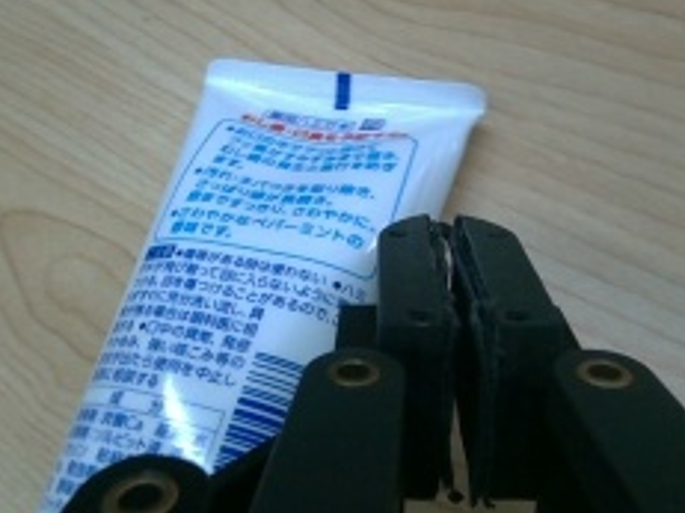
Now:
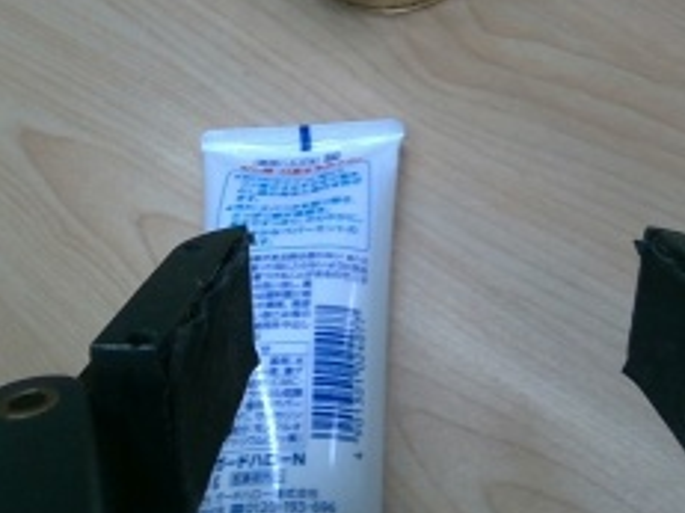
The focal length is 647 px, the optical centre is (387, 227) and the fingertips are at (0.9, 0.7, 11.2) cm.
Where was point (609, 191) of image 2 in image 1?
[643, 134]
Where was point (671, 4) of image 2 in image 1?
out of view
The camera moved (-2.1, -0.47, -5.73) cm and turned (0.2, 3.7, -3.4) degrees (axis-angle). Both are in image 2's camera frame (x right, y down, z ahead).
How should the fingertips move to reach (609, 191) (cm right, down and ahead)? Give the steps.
Same point in image 1: (643, 134)
Lens distortion: small
Corrected for the turn = (643, 134) rotated by (-0.2, -3.7, 3.4) degrees = (601, 152)
Shift in y = 152 - 191 = -39 px
Pixels from centre = 152 - 227 = -75 px
Depth = (focal length · move down - pixels from centre · move ahead) / shift = (647 · (-0.47) - (-75) · (-5.73)) / (-39) = (-304.09 - 429.75) / (-39) = -733.84 / (-39) = 18.8 cm
Right of the camera = (x - centre x) · depth / focal length = (609 - 387) · 18.8 / 647 = 6.5 cm
Down from the camera = (y - centre y) · depth / focal length = (191 - 227) · 18.8 / 647 = -1.0 cm
Offset = (right, down, depth) - fingertips = (6.5, -1.0, 18.8) - (0.9, 0.7, 11.2) = (5.6, -1.7, 7.6) cm
Is that point where the fingertips would close? no
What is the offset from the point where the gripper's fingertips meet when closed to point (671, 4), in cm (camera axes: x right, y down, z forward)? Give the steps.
Same point in image 1: out of view, so can't triangulate
Estimated depth ≈ 21.4 cm
Right of the camera ≈ 9.5 cm
Down from the camera ≈ -7.5 cm
Offset = (right, down, depth) - fingertips = (9.5, -7.5, 21.4) - (0.9, 0.7, 11.2) = (8.6, -8.2, 10.2) cm
Is that point where the fingertips would close? no
